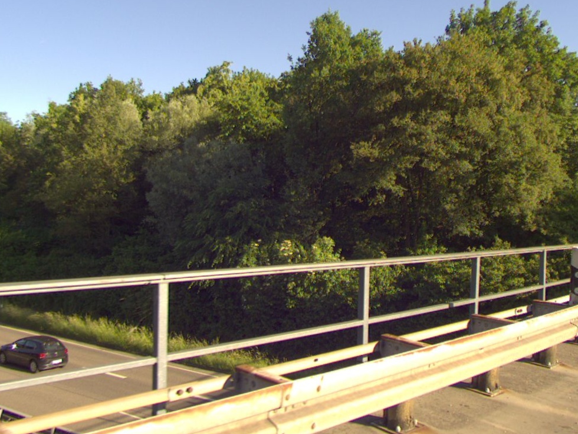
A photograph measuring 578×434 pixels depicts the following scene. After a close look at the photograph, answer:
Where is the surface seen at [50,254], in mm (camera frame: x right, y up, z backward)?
(-18653, -2776, -44811)

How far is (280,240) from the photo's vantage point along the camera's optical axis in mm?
33366

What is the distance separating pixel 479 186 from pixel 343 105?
32.2 feet

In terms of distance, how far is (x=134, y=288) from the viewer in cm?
3847

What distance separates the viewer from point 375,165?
29013 mm

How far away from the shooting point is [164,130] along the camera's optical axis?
1939 inches

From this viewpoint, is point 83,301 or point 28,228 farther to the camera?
point 28,228

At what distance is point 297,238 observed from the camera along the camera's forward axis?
34.1m

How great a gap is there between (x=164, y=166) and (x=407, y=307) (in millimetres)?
18867

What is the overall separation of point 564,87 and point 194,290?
2528 centimetres

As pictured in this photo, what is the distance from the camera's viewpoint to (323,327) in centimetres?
3067

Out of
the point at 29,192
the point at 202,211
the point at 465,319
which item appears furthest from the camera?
the point at 29,192

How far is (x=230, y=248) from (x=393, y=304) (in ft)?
31.9

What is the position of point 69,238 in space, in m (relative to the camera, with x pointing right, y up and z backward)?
(-17.76, -1.67, -46.54)

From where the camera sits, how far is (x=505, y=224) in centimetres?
3324

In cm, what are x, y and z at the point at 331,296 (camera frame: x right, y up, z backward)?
(214, -397, -3046)

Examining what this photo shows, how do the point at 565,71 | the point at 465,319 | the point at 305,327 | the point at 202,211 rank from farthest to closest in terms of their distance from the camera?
1. the point at 565,71
2. the point at 202,211
3. the point at 305,327
4. the point at 465,319

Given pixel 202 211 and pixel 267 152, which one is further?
pixel 267 152

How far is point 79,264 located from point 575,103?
1349 inches

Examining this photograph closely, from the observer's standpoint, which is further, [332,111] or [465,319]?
[332,111]

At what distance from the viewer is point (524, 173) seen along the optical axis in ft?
101

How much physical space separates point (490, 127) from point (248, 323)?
53.0 feet

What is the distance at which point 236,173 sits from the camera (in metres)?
38.2
